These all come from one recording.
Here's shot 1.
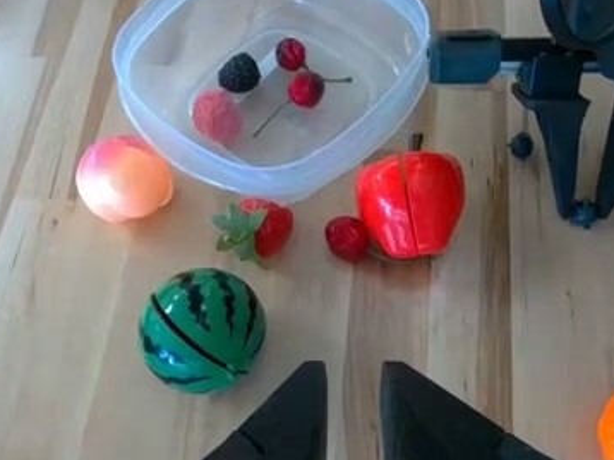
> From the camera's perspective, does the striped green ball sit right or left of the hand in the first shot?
Left
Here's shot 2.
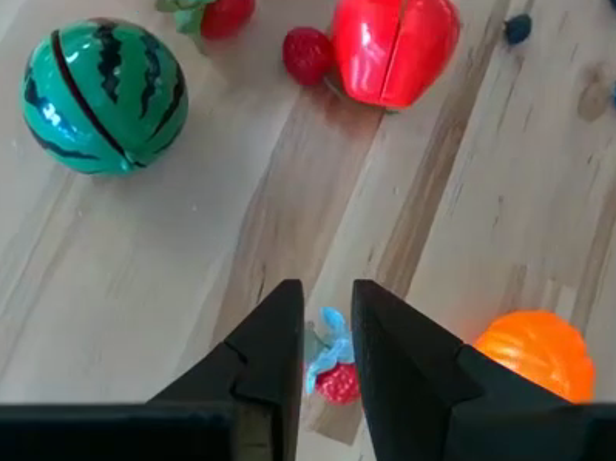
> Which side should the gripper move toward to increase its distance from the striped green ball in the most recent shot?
Right
